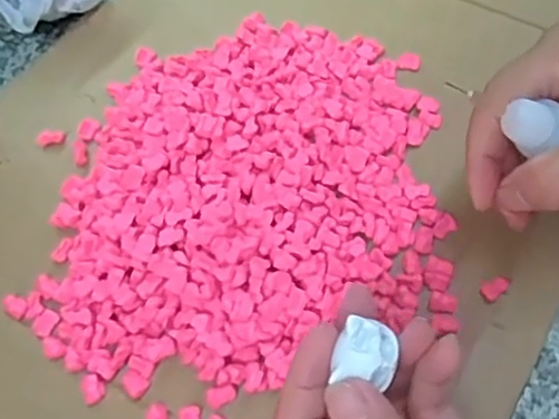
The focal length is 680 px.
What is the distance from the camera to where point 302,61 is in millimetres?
348

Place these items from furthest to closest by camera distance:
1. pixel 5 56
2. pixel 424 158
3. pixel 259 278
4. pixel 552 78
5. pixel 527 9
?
1. pixel 5 56
2. pixel 527 9
3. pixel 424 158
4. pixel 259 278
5. pixel 552 78

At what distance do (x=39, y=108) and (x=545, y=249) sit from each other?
0.885 ft

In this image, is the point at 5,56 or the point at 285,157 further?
the point at 5,56

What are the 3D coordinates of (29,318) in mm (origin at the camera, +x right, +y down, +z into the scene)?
(-109, 47, 328)

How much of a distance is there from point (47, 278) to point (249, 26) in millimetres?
164

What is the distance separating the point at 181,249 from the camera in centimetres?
30.0

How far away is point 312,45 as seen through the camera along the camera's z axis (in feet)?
1.18

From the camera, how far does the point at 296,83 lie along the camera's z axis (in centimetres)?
34.1

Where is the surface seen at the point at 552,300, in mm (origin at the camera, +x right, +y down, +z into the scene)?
(120, 40, 286)

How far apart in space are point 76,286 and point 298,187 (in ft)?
0.35

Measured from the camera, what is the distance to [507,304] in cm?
28.3

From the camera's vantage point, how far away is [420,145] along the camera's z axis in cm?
32.3

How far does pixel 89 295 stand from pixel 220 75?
4.89 inches

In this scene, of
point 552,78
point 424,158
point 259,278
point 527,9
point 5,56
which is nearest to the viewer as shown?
point 552,78

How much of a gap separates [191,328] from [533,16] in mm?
243

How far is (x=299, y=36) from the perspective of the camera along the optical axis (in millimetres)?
365

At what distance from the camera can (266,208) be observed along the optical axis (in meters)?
0.30

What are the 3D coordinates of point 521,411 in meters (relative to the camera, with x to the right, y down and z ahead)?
(0.099, 0.082, 0.270)

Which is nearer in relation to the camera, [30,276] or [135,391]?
[135,391]

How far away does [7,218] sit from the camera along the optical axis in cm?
35.6

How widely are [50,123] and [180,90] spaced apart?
75 millimetres

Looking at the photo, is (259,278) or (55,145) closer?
(259,278)
